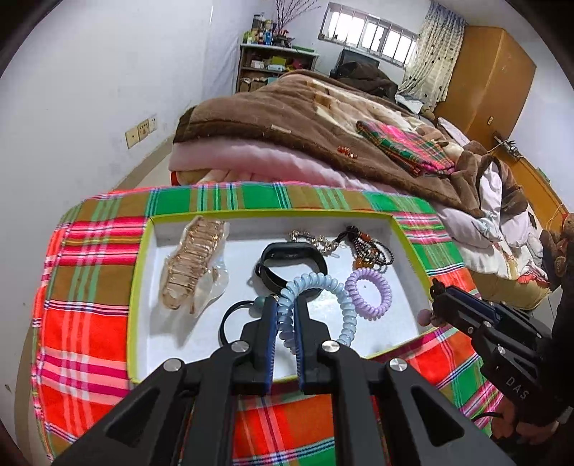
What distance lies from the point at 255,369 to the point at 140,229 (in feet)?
0.695

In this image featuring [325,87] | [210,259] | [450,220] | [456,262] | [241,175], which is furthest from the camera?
[325,87]

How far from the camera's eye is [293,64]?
1.604m

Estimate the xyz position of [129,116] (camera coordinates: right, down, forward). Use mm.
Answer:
(-714, -606, 706)

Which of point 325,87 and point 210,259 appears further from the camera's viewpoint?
point 325,87

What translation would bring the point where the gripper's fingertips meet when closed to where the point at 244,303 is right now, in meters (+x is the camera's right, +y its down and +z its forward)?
(-0.033, 0.014, 0.052)

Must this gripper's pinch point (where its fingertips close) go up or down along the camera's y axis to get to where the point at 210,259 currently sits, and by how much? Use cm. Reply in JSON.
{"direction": "up", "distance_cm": 2.6}

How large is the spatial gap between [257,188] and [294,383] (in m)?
0.226

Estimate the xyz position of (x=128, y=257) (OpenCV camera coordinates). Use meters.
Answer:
(-0.158, 0.011, 0.185)

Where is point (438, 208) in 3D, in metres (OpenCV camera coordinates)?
(0.402, -0.099, 0.461)

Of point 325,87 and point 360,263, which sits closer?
point 360,263

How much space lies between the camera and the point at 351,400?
0.051 m

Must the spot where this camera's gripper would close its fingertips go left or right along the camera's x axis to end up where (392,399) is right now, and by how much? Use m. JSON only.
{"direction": "right", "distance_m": 0.035}

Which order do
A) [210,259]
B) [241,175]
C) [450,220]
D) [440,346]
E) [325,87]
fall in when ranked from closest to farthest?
[210,259]
[440,346]
[241,175]
[450,220]
[325,87]

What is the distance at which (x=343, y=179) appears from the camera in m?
0.420

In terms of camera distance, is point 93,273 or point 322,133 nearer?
point 93,273

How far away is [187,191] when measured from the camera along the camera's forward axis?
0.253 meters

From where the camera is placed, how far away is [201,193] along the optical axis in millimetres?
255

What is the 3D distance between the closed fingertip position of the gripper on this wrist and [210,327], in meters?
0.076

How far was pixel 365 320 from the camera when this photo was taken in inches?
7.62

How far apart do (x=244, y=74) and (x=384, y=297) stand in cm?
233.4

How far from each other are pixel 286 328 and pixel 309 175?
0.342 m

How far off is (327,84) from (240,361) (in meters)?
1.722

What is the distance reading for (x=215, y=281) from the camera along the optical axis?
183mm

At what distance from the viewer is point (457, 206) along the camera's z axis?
0.464 metres

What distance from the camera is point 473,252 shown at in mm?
488

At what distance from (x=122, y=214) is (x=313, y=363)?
26.0 cm
